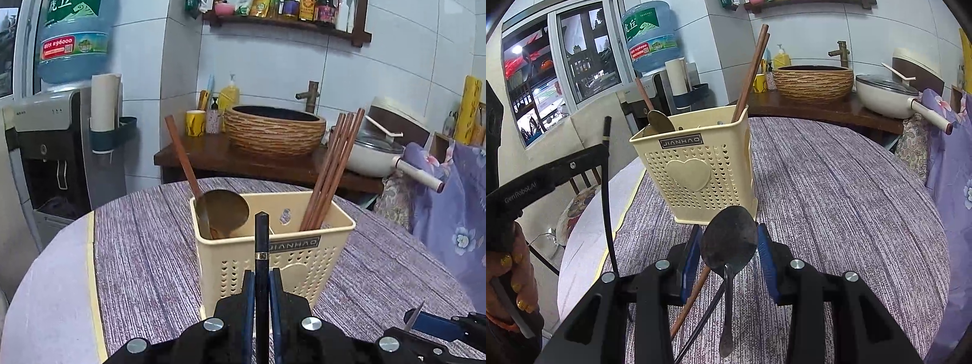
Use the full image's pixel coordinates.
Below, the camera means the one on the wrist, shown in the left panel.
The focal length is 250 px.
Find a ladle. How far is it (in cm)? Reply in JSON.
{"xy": [222, 209], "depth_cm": 20.5}
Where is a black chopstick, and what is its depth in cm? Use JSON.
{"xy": [261, 265], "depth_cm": 11.7}
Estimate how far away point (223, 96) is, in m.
1.013
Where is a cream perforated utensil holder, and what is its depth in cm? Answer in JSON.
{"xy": [294, 260], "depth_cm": 21.2}
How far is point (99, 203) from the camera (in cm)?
72.0
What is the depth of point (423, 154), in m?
0.747
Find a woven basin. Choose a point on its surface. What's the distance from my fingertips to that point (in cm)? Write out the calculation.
Where the fingertips would meet: at (261, 277), depth ≈ 13.1 cm
Woven basin: at (273, 133), depth ≈ 75.2 cm
Ahead = object depth - fingertip depth = 75.2 - 13.1 = 62.1 cm
Right of the fingertips ≈ 3.8 cm
Down from the fingertips ≈ -27.9 cm
Total distance = √(ahead² + right² + down²) = √(62.1² + 3.8² + (-27.9)²) = 68.2 cm
